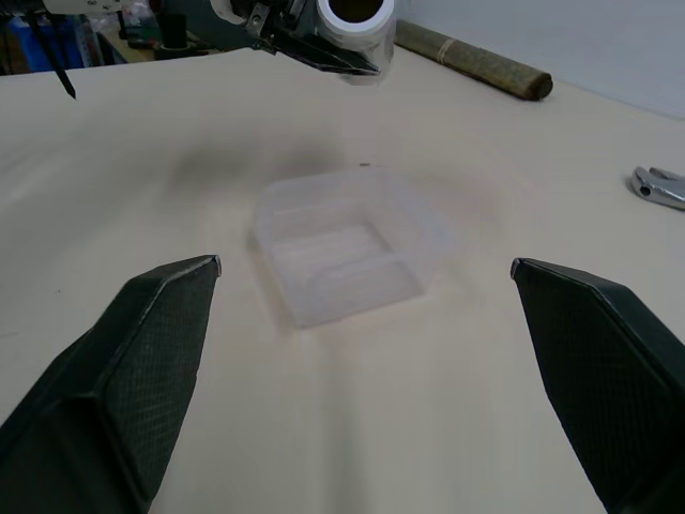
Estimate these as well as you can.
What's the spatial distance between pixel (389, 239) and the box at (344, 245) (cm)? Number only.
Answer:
3.6
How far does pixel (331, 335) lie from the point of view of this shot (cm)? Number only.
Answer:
25.2
